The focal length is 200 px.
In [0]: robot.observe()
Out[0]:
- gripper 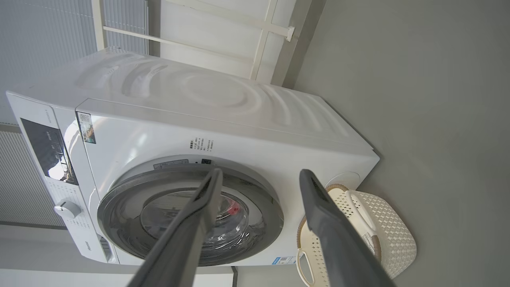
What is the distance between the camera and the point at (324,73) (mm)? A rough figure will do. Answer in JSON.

{"result_mm": 910}

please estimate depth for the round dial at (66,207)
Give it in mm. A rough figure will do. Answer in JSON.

{"result_mm": 481}

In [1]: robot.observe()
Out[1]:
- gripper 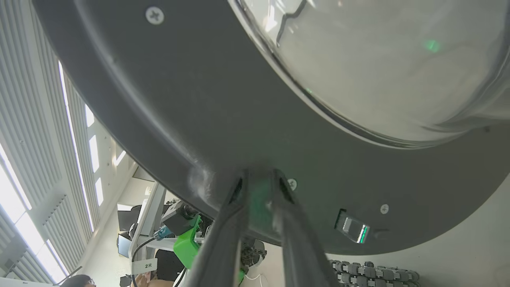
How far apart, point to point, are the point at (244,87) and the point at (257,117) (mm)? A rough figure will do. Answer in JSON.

{"result_mm": 18}

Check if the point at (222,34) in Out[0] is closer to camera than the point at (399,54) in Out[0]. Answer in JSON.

{"result": false}

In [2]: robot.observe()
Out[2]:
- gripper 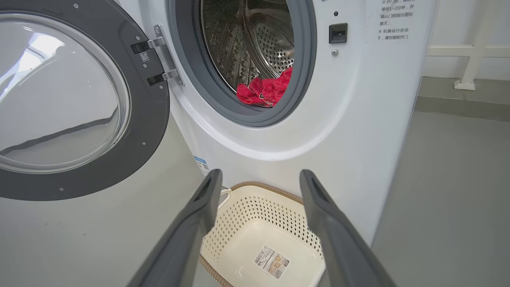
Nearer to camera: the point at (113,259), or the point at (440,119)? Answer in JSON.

{"result": "point at (113,259)"}

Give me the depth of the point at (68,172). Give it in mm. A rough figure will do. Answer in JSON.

{"result_mm": 437}

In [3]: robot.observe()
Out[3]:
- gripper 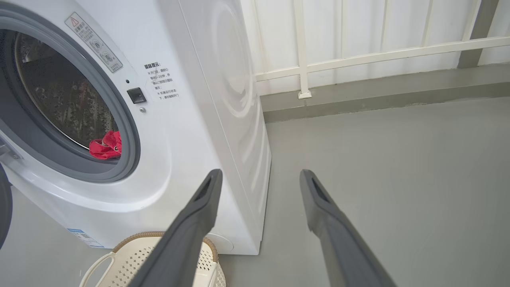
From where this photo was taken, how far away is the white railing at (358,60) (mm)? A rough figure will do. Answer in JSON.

{"result_mm": 1085}

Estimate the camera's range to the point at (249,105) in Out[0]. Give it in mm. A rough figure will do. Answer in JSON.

{"result_mm": 578}

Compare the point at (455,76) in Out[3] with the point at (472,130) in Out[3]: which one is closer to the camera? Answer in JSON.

{"result": "point at (472,130) in Out[3]"}

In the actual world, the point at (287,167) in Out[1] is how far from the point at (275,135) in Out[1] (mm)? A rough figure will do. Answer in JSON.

{"result_mm": 20}

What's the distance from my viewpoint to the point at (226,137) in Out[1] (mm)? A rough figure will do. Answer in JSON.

{"result_mm": 104}

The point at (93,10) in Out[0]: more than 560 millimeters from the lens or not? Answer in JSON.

{"result": true}

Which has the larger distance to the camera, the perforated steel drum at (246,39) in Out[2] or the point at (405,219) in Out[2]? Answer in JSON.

{"result": "perforated steel drum at (246,39) in Out[2]"}

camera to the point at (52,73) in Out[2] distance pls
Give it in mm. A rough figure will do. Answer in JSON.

{"result_mm": 365}

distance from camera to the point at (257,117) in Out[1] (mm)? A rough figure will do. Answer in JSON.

{"result_mm": 106}

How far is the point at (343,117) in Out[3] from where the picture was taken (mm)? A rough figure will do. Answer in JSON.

{"result_mm": 1075}

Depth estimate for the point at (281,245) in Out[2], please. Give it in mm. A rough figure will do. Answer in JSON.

{"result_mm": 545}

